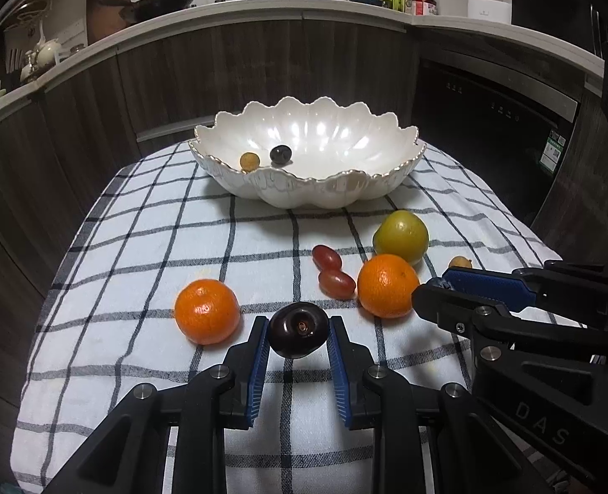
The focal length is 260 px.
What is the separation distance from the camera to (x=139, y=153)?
73.1 cm

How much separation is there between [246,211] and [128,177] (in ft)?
0.79

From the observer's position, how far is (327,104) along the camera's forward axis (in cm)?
38.1

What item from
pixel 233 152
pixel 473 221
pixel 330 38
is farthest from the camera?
pixel 330 38

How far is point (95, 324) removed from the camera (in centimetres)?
15.8

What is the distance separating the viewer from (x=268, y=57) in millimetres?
624

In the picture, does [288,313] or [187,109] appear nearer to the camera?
[288,313]

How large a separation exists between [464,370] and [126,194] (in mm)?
423

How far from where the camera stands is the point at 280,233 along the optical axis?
0.24m

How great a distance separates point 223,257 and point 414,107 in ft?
2.88

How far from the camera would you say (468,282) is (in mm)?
119

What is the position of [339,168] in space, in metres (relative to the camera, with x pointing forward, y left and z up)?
(0.323, -0.047, 0.102)

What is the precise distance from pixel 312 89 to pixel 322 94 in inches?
1.48

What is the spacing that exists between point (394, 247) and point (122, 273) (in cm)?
24.1

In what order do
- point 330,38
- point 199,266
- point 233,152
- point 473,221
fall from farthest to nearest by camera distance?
point 330,38, point 233,152, point 473,221, point 199,266

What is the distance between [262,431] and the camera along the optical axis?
117mm

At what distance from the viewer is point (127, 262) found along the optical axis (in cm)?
20.9

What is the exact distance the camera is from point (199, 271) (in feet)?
0.68

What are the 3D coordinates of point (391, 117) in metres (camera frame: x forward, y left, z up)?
(0.329, -0.128, 0.191)

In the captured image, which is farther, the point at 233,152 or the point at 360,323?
the point at 233,152

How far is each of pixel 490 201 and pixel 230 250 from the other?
33.5 centimetres

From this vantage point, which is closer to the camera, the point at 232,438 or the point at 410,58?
the point at 232,438

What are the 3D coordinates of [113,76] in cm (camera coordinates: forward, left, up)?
(50.7, 59.4, 55.4)
